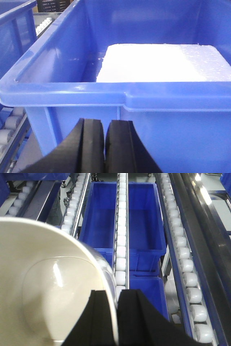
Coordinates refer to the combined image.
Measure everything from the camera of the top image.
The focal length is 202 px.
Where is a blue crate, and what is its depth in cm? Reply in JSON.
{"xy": [116, 93], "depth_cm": 16.0}
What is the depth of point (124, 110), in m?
0.175
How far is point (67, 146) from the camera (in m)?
0.086
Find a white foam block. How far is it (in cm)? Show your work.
Pixel: (165, 60)
Edge pixels: (102, 62), (228, 62)
Span in the image = 228 - 102 = 126 px
Actual span ≈ 24.1 cm
Distance from the camera = focal length · actual span / span in the image = 202 · 24.1 / 126 = 38.6 cm
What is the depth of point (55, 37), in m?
0.293
